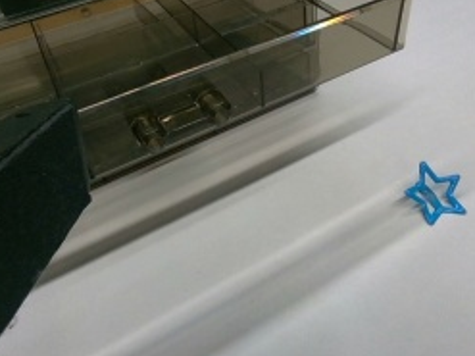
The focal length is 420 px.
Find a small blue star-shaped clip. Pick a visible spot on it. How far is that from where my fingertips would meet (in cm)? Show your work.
Where the fingertips would meet: at (296, 138), depth ≈ 11.2 cm
Small blue star-shaped clip: at (420, 193), depth ≈ 21.7 cm
Ahead = object depth − fingertip depth = 21.7 − 11.2 = 10.5 cm
Right of the fingertips ≈ 7.4 cm
Down from the fingertips ≈ 3.0 cm
Total distance = √(ahead² + right² + down²) = √(10.5² + 7.4² + 3.0²) = 13.2 cm
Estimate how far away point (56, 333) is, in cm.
17.9
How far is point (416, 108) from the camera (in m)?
0.275
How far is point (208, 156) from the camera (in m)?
0.258
